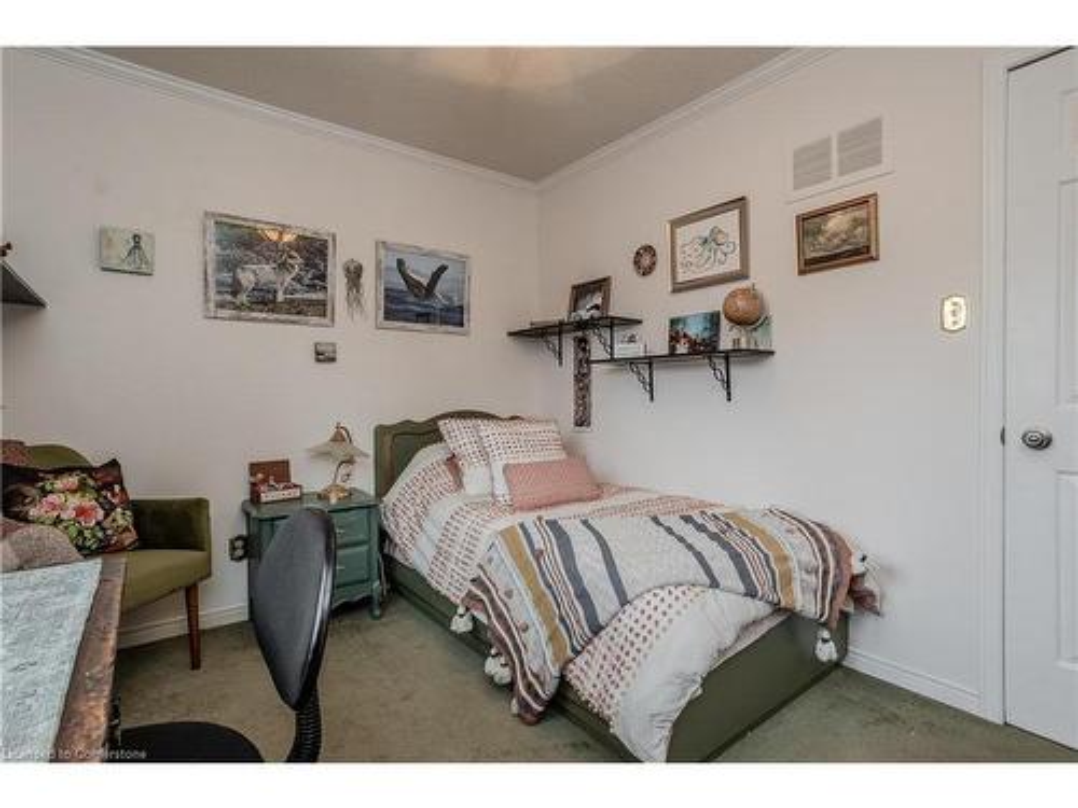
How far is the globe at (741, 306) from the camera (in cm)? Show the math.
Endpoints: (721, 310), (767, 310)
Actual span ≈ 20.0 cm
Span in pixels = 767 - 721 = 46 px
Focal length ≈ 540 px
Depth = focal length × actual span / span in pixels = 540 × 20.0 / 46 = 234.8 cm
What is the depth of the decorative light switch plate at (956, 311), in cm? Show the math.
Endpoints: (954, 295), (954, 333)
Actual span ≈ 13.3 cm
Span in pixels = 333 - 295 = 38 px
Depth = focal length × actual span / span in pixels = 540 × 13.3 / 38 = 189.0 cm
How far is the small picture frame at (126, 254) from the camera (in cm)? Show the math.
Endpoints: (98, 251), (154, 251)
Actual span ≈ 24.5 cm
Span in pixels = 154 - 98 = 56 px
Depth = focal length × actual span / span in pixels = 540 × 24.5 / 56 = 236.2 cm
